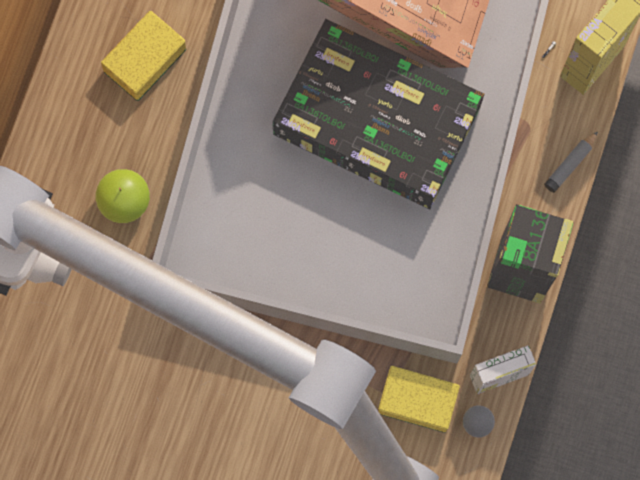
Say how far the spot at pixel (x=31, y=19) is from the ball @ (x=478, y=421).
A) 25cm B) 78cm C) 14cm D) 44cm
B
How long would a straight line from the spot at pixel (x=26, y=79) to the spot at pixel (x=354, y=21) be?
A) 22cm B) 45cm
B
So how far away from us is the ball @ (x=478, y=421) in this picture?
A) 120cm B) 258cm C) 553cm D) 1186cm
B
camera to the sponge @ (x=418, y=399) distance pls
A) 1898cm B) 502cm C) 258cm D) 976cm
C
